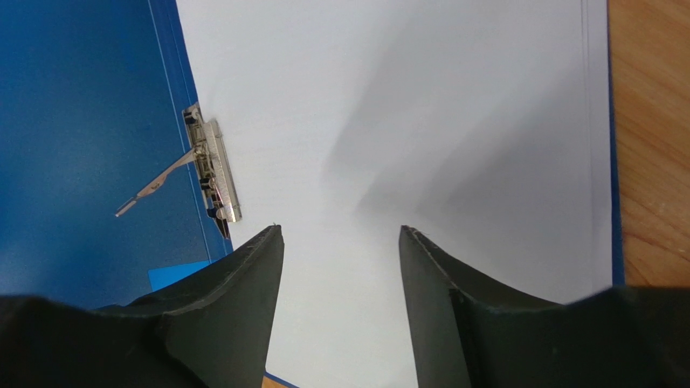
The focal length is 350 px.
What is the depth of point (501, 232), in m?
0.144
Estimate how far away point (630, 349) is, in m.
0.033
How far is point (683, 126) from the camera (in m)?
0.106
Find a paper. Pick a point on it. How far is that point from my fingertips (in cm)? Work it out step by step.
Where the fingertips would meet: at (338, 233), depth ~ 14.9 cm
Paper: at (411, 112), depth ~ 15.5 cm
Forward = object depth - fingertip depth = 15.5 - 14.9 = 0.6 cm
Right of the fingertips ~ 3.2 cm
Down from the fingertips ~ -5.3 cm
Distance = sqrt(forward**2 + right**2 + down**2) = sqrt(0.6**2 + 3.2**2 + (-5.3)**2) = 6.2 cm
